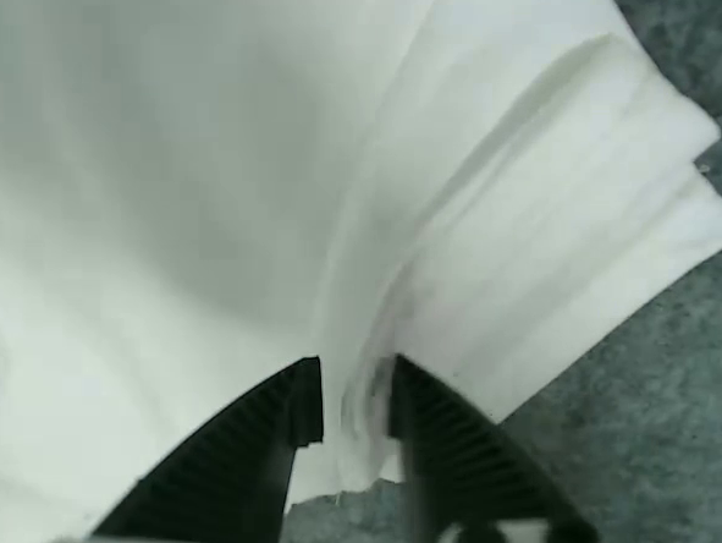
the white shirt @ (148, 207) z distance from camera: 0.132 m
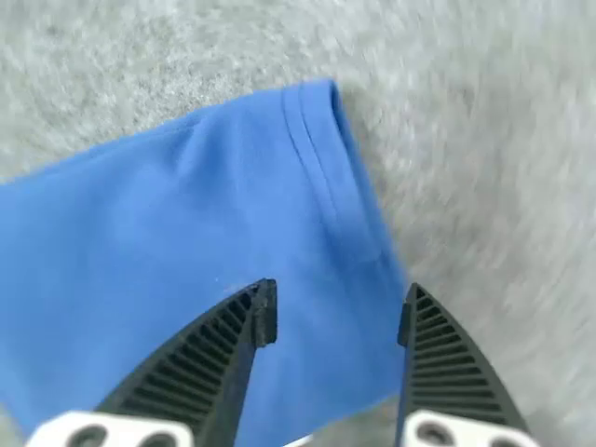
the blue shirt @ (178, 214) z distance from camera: 0.182 m
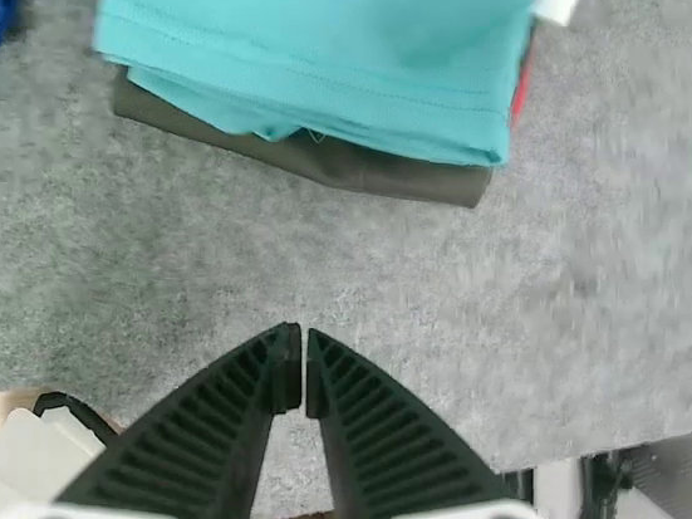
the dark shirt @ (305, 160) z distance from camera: 0.226 m
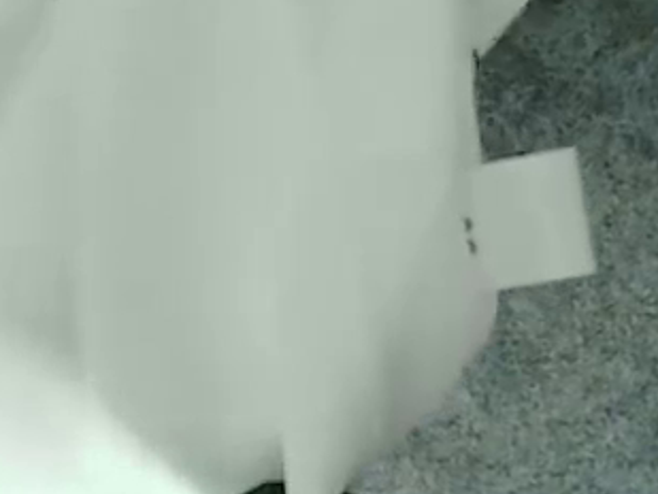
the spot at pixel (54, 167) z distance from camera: 0.169 m
